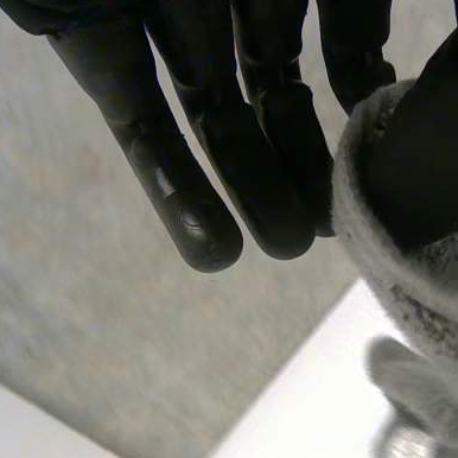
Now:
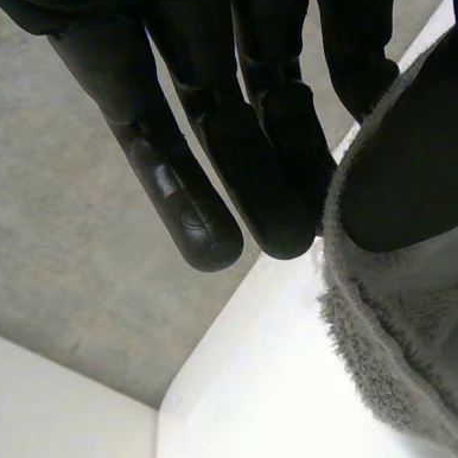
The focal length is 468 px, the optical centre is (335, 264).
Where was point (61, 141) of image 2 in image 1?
[130, 255]
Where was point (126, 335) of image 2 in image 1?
[162, 423]
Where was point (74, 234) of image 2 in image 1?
[130, 333]
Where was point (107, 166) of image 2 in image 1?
[165, 277]
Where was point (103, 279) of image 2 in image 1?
[150, 373]
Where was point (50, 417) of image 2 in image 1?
out of view
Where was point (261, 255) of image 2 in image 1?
[290, 361]
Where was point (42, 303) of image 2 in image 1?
[95, 390]
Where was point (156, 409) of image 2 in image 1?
out of view
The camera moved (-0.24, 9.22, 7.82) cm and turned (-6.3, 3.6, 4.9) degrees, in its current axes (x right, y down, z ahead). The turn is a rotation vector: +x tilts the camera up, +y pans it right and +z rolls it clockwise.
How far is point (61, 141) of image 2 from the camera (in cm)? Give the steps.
Match in image 1: (130, 255)
Lens distortion: small
Without the rotation = (130, 255) rotated by (6.3, -3.6, -4.9) degrees = (90, 222)
Shift in y = 222 − 141 = 81 px
Pixels from centre = 222 − 264 = -42 px
Depth = (focal length × move down − pixels from centre × move ahead) ÷ shift = (468 × 9.22 − (-42) × 7.82) ÷ 81 = (4314.96 − (-328.44)) ÷ 81 = 4643.4 ÷ 81 = 57.3 cm
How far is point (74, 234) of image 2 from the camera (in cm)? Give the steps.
Match in image 1: (130, 333)
Lens distortion: small
Without the rotation = (130, 333) rotated by (6.3, -3.6, -4.9) degrees = (101, 301)
Shift in y = 301 − 234 = 67 px
Pixels from centre = 301 − 264 = 37 px
Depth = (focal length × move down − pixels from centre × move ahead) ÷ shift = (468 × 9.22 − 37 × 7.82) ÷ 67 = (4314.96 − 289.34) ÷ 67 = 4025.62 ÷ 67 = 60.1 cm
